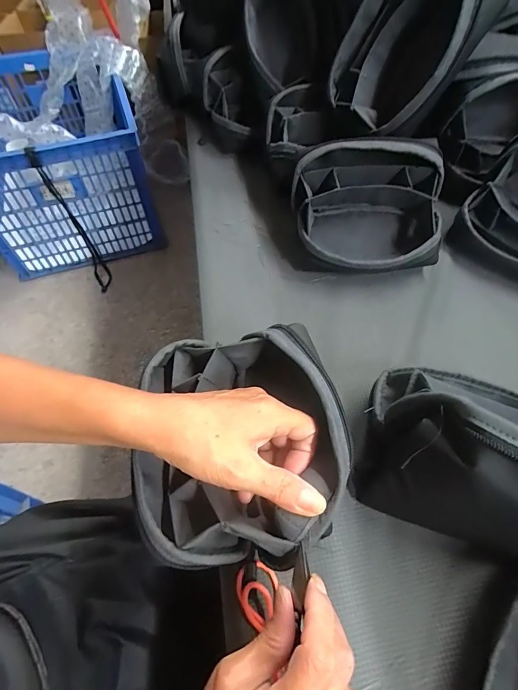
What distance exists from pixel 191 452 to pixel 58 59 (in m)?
2.43

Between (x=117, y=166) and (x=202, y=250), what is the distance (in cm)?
119.6

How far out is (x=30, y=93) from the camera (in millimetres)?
2125

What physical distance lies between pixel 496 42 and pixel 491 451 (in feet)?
1.80

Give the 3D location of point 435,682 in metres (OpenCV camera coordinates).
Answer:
(0.117, 0.225, 0.242)

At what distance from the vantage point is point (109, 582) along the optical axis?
36.3 centimetres

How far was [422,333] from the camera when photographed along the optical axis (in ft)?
1.36

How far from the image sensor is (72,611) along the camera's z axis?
0.35 meters

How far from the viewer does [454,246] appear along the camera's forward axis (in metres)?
0.48

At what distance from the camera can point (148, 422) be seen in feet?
0.68

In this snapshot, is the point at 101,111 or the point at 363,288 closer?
the point at 363,288

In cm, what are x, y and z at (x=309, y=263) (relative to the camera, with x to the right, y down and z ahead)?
(6.1, -10.0, 44.6)

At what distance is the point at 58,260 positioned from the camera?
166.5cm

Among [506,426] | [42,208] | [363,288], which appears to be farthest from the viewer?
[42,208]

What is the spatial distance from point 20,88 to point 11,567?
106.09 inches

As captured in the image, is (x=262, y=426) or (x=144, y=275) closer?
(x=262, y=426)

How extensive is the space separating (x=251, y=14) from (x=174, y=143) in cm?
160.1

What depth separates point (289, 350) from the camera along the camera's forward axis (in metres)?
0.26

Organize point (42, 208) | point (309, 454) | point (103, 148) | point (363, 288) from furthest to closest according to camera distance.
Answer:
point (42, 208), point (103, 148), point (363, 288), point (309, 454)

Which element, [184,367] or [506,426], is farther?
[184,367]

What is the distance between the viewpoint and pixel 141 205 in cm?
155.7

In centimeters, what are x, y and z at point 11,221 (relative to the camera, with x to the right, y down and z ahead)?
(-101.7, -50.8, 149.5)

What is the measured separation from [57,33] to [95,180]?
1135mm
